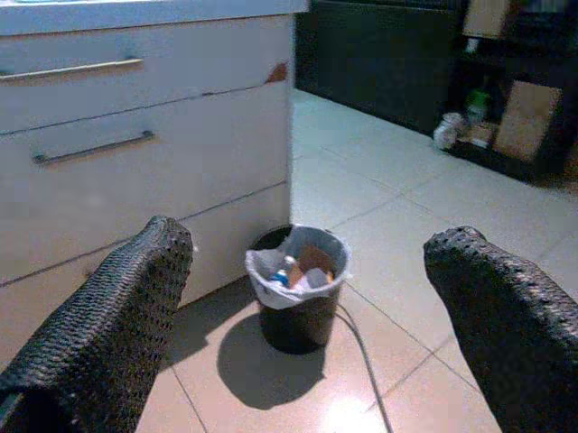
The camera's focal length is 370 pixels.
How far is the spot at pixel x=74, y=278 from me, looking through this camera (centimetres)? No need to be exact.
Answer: Estimated at 69 cm.
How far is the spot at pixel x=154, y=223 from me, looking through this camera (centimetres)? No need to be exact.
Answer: Estimated at 9 cm.
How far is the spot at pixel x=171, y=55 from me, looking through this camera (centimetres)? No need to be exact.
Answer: Estimated at 61 cm.
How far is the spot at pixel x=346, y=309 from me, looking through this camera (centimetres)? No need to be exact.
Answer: Estimated at 99 cm.
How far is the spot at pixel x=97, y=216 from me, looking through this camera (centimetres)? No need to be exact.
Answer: Estimated at 66 cm.
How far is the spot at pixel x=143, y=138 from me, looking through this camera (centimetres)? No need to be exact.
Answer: Estimated at 64 cm.
